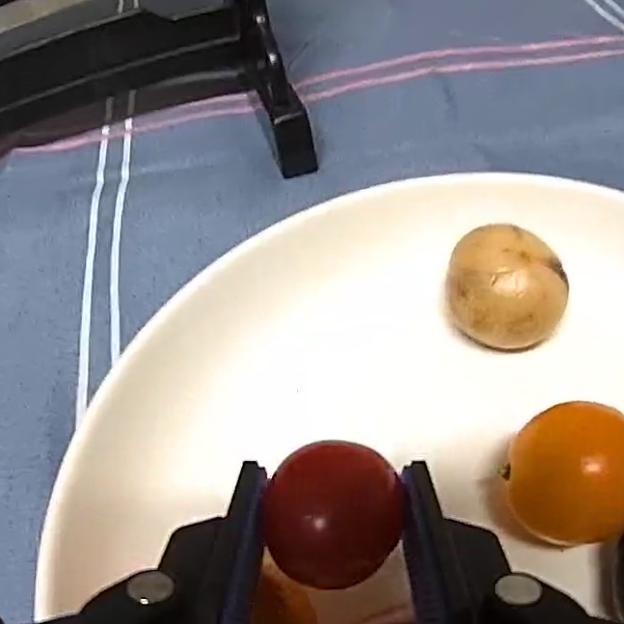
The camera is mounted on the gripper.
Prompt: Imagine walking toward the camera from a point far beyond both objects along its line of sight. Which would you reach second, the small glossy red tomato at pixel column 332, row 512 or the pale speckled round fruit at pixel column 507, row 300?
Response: the small glossy red tomato

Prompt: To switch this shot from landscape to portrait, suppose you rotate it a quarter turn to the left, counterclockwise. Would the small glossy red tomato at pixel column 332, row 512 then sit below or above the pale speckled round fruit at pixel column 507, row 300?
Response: below

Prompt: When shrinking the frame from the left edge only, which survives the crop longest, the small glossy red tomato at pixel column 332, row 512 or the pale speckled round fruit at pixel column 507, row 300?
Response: the pale speckled round fruit

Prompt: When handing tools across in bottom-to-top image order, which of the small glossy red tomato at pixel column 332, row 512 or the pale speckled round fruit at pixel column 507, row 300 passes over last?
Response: the pale speckled round fruit

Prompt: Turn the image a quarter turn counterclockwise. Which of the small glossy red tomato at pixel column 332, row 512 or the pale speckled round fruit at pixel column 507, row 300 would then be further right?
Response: the small glossy red tomato

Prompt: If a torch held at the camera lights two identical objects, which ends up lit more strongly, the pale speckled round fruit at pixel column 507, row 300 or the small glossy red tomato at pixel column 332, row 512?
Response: the small glossy red tomato

